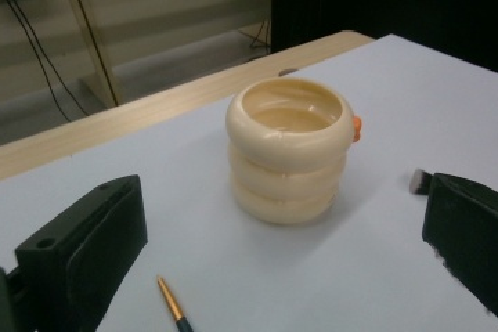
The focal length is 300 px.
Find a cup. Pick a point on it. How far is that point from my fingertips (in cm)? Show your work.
Where the fingertips would meet: at (280, 186), depth ≈ 11.4 cm
Cup: at (287, 148), depth ≈ 20.6 cm
Ahead = object depth - fingertip depth = 20.6 - 11.4 = 9.2 cm
Right of the fingertips ≈ 1.2 cm
Down from the fingertips ≈ -1.9 cm
Straight-line distance = √(ahead² + right² + down²) = √(9.2² + 1.2² + (-1.9)²) = 9.5 cm
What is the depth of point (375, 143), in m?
0.35
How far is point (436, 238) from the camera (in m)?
0.09
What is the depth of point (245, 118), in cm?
21.6
